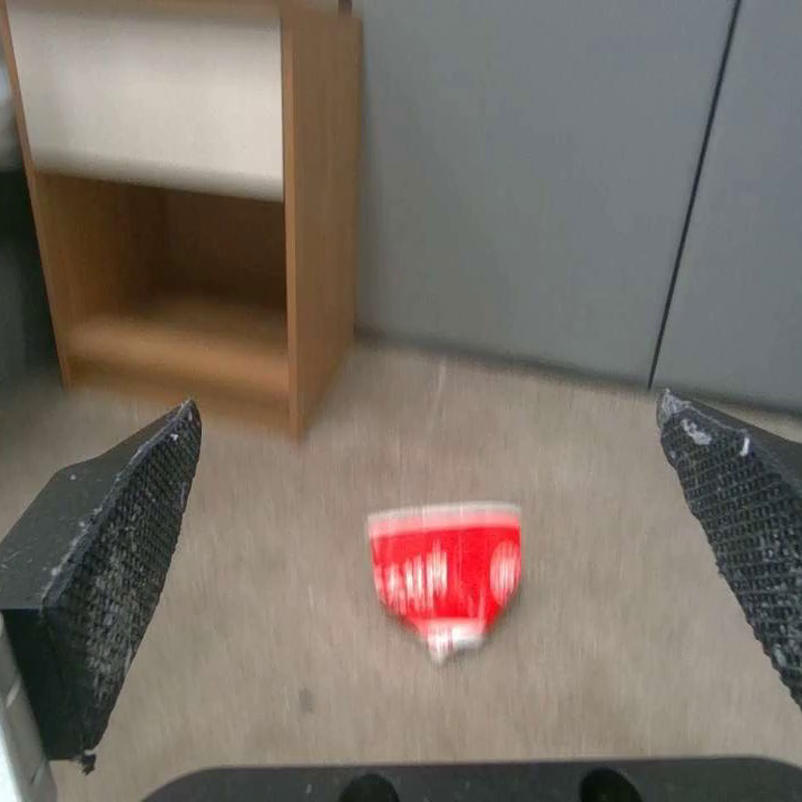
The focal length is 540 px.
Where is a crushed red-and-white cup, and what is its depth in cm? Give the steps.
Location: (446, 568)
Edges: (374, 587), (519, 578)
Span in pixels = sqrt((519 - 374)^2 + (587 - 578)^2) = 145 px
Real span ≈ 14.6 cm
Depth = focal length * real span / span in pixels = 540 * 14.6 / 145 = 54.4 cm
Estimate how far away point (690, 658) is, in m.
0.54
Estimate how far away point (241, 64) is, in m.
0.58
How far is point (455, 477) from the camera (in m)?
0.72
